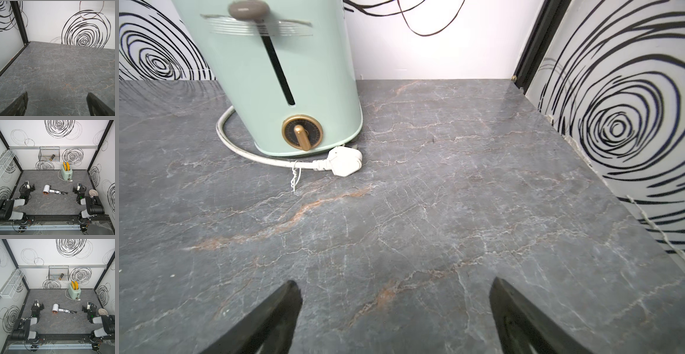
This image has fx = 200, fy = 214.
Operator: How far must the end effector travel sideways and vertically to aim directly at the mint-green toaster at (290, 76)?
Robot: 3.7 inches to the left, then 3.3 inches up.
